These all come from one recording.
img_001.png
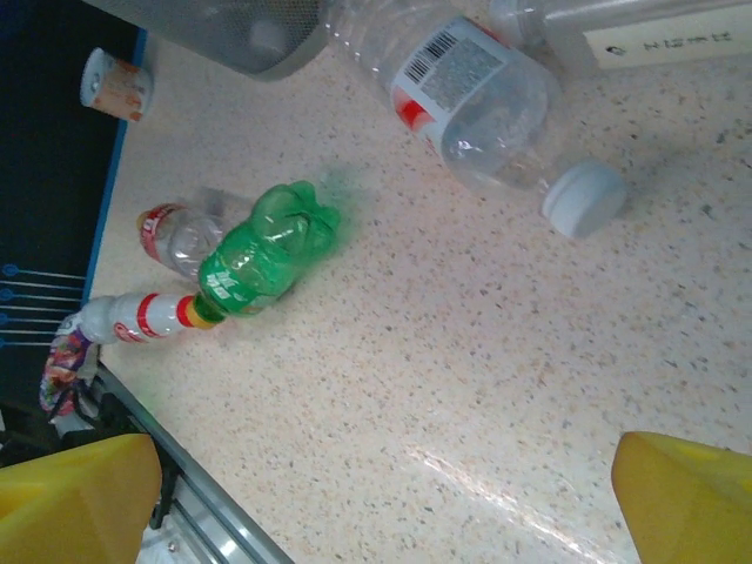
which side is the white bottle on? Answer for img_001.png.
Left
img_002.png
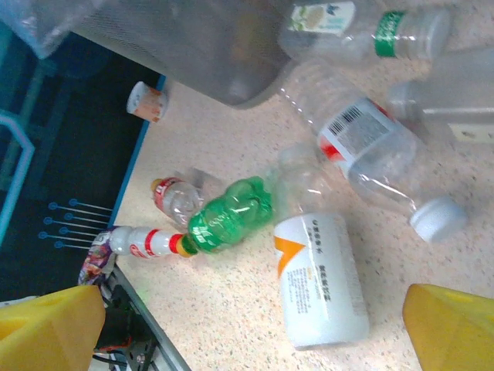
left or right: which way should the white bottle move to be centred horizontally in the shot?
Left
